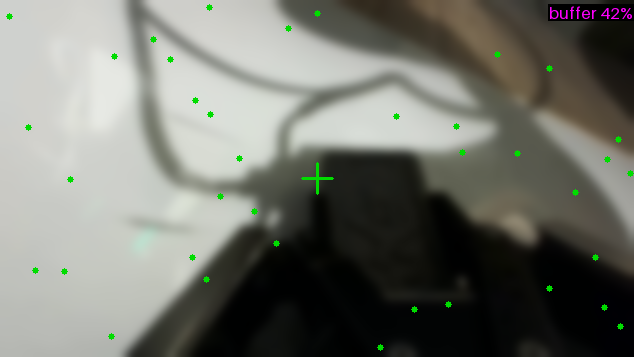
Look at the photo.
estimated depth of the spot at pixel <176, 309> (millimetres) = 89
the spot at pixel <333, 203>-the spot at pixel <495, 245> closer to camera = spot at pixel <495, 245>
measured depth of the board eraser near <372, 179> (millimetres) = 169
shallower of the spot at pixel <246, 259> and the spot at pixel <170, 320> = spot at pixel <170, 320>
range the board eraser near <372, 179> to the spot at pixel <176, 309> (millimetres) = 105
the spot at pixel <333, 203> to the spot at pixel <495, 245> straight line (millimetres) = 65
